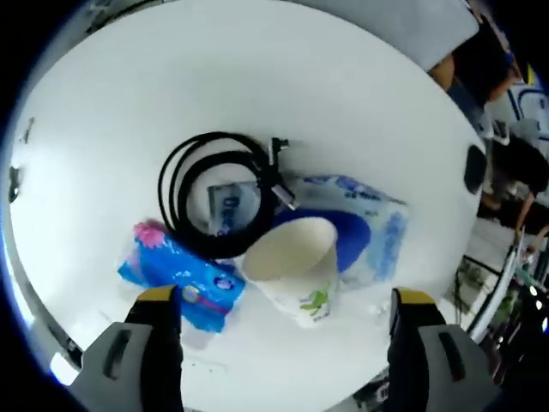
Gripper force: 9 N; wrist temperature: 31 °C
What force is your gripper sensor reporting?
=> 9 N
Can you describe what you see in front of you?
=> I'm looking at a rounded white table with a small pile of things on it, including a coiled black cable, a paper cup on its side and some blue plastic packets. My two gripper fingers show at the bottom of the view. Beyond the table on the right there is a cluttered room with people partly in view.
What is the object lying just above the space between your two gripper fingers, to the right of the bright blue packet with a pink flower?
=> It is a white paper cup with a green design, tipped on its side.
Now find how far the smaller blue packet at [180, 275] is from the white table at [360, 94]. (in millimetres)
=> 268
